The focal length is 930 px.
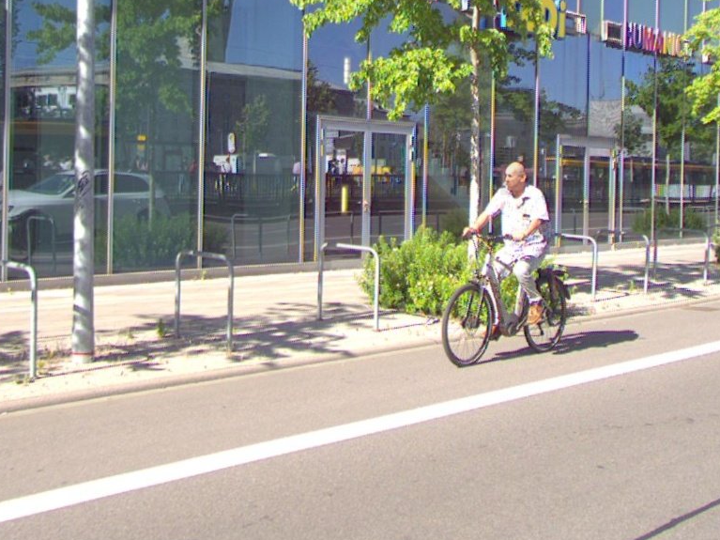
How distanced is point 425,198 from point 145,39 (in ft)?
18.1

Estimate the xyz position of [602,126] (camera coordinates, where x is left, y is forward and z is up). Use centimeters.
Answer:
(-512, 2051, 299)

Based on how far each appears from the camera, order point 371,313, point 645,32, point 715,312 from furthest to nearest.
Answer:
point 645,32, point 715,312, point 371,313

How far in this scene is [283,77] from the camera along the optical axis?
14.3 meters

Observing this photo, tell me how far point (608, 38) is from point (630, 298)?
9.34m

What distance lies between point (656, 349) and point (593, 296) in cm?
393

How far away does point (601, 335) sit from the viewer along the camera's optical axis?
10291mm

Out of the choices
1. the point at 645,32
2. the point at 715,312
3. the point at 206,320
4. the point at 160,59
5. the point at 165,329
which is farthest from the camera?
the point at 645,32

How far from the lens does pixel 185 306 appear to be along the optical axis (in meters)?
10.7

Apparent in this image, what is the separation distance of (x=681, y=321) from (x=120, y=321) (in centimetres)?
648

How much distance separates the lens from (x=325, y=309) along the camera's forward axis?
36.3 ft

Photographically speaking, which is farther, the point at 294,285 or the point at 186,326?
the point at 294,285

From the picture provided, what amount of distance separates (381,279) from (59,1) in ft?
24.8

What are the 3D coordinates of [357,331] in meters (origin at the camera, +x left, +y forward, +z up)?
(0.05, 9.75, -0.60)

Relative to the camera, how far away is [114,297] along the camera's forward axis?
434 inches

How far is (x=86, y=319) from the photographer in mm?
9618

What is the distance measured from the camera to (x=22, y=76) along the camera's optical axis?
1090cm

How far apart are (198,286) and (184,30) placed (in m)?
5.26

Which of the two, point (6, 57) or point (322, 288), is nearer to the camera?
point (6, 57)

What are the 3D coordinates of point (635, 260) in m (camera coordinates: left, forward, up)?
(-5.16, 18.50, 0.22)

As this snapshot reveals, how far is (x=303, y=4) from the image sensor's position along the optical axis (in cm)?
1240

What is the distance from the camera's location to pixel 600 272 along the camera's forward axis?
1504cm

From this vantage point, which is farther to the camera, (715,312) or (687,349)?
(715,312)
